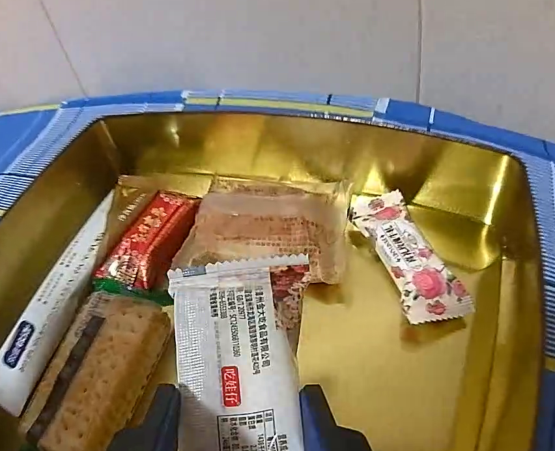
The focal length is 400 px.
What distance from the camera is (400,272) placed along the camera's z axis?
17.3 cm

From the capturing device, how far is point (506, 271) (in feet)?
0.578

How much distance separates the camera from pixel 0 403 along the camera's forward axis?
162 mm

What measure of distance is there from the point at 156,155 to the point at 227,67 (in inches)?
5.77

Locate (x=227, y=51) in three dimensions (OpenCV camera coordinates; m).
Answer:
(-0.044, -0.168, 0.356)

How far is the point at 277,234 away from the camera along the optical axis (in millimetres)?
196

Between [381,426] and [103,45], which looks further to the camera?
[103,45]

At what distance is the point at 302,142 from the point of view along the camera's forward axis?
22.8cm

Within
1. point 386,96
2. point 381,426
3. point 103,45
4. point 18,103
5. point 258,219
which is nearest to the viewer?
point 381,426

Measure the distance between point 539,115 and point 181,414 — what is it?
13.47 inches

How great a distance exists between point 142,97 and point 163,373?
0.294 meters

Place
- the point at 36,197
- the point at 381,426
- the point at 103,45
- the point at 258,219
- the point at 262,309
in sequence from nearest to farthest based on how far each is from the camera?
the point at 262,309
the point at 381,426
the point at 258,219
the point at 36,197
the point at 103,45

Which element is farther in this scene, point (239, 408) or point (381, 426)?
point (381, 426)

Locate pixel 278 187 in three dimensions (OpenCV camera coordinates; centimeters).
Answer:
(0.1, -2.1, 22.3)

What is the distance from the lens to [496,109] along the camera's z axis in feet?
0.972

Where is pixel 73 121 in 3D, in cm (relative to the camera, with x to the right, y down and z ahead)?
(-21.5, -12.0, 38.4)

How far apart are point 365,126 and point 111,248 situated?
0.160 metres

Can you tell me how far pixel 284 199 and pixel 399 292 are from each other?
0.250ft

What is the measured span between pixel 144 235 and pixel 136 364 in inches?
3.10

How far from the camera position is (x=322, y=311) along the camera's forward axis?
189 millimetres

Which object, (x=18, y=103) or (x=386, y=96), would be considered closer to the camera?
(x=386, y=96)

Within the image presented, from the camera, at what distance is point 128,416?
15.7cm

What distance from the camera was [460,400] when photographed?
0.487ft
